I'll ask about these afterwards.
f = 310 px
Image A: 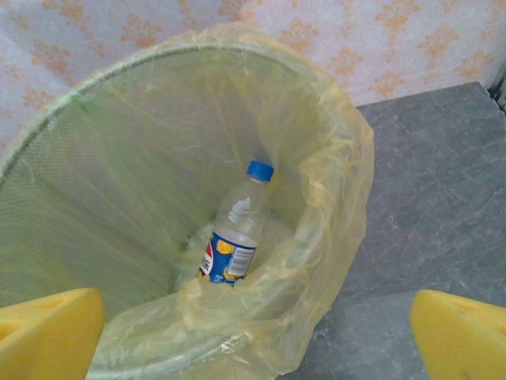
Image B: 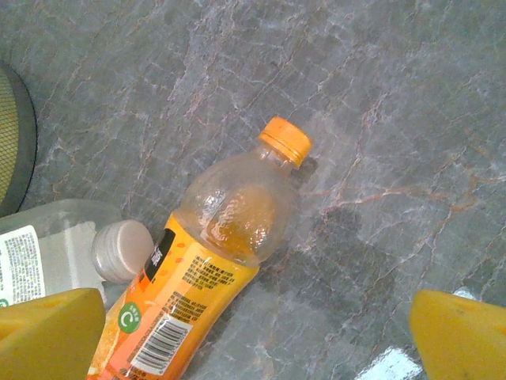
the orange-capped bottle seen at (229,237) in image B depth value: 0.163 meters.
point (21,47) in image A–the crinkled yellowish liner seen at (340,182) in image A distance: 0.501 meters.
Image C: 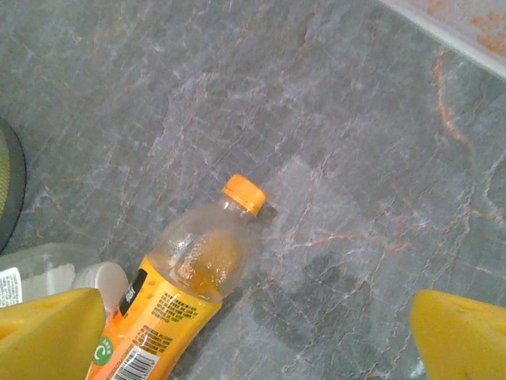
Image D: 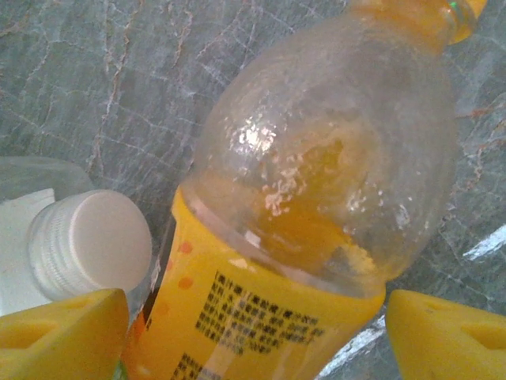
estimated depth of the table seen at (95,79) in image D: 0.140 meters.
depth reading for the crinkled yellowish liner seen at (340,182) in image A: 0.161 meters.
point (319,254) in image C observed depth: 0.235 meters.
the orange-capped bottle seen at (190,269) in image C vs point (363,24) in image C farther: Point (363,24) in image C.
